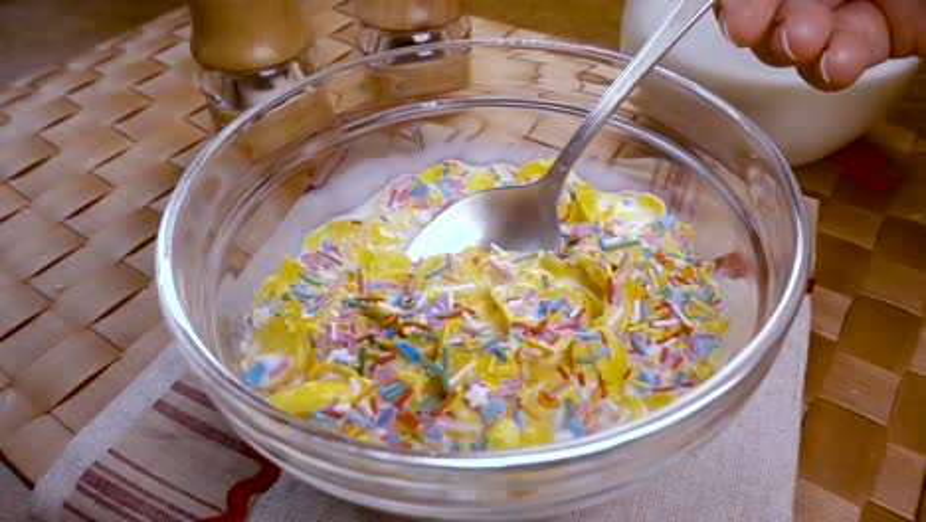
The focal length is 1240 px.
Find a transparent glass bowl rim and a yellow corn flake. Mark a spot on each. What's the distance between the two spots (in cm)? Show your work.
Transparent glass bowl rim: at (535, 453), depth ~ 29.5 cm
Yellow corn flake: at (311, 396), depth ~ 34.1 cm
Gap across the image ~ 6.0 cm
Depth gap = 34.1 - 29.5 = 4.6 cm
Distance = sqrt(gap across the image**2 + depth gap**2) = sqrt(6.0**2 + 4.6**2) = 7.6 cm
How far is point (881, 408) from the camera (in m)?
0.393
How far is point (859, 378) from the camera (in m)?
0.402
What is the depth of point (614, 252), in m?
0.392
